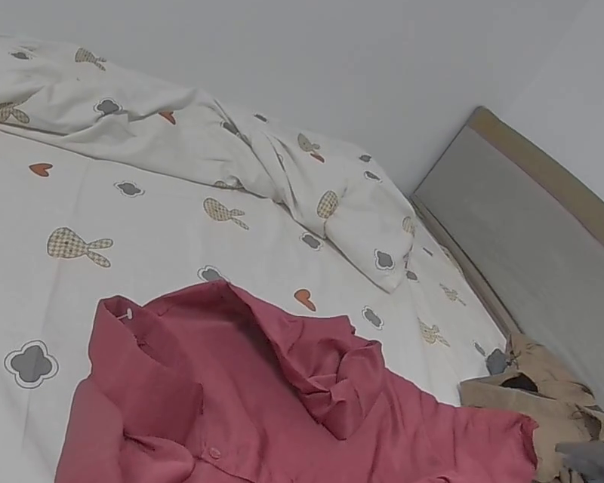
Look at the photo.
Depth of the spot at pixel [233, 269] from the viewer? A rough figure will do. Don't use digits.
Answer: fifty-five centimetres
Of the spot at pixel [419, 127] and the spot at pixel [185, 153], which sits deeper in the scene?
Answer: the spot at pixel [419, 127]
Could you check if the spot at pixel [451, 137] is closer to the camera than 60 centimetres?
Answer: no
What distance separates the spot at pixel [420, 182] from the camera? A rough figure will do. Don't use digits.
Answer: one hundred fifty-one centimetres
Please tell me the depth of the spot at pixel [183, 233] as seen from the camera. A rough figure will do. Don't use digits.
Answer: fifty-six centimetres
